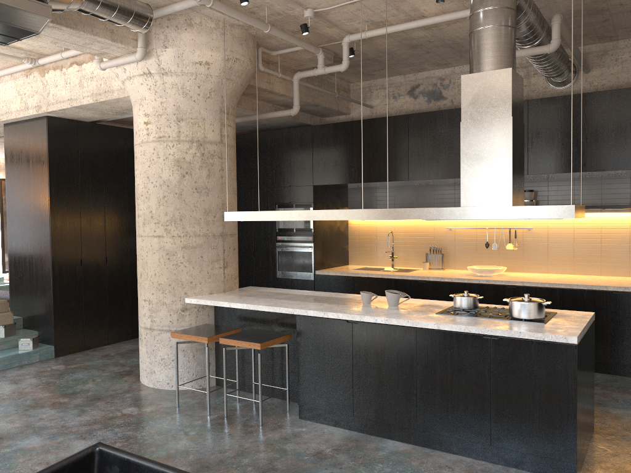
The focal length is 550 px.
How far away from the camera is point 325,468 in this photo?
3.76 metres

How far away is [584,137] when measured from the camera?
19.3 feet

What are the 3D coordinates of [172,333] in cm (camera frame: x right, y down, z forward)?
(-130, 88, 497)

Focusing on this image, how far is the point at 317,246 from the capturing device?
7.88 metres

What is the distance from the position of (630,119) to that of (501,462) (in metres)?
3.88

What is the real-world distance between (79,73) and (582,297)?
609 centimetres

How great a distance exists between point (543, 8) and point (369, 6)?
5.79 feet

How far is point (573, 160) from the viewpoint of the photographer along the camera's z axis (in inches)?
234

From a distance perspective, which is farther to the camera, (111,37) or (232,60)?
(232,60)

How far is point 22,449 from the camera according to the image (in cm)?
413

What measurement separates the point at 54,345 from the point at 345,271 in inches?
153

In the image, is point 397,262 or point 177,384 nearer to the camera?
point 177,384

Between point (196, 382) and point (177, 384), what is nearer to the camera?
point (177, 384)

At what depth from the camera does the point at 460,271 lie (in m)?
7.44

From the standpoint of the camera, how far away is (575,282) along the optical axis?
611 centimetres

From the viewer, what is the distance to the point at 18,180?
7.13 meters

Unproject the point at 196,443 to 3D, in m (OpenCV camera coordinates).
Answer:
(-0.91, 1.59, 4.21)

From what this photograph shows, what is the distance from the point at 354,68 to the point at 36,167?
439 centimetres

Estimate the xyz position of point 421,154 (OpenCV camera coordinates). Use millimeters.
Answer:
(1331, -1036, 6882)

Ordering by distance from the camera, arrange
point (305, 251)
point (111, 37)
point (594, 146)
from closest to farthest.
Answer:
point (111, 37)
point (594, 146)
point (305, 251)

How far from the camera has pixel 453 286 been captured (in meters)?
6.72

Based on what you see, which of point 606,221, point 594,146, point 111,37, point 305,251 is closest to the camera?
point 111,37

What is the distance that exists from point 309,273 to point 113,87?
3597mm
